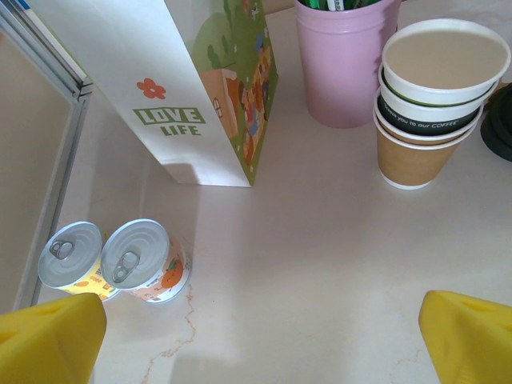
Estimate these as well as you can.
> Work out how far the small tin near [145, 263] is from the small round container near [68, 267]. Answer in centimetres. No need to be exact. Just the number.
9
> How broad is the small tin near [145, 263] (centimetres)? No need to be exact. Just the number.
9
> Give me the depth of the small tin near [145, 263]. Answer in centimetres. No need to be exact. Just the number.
31
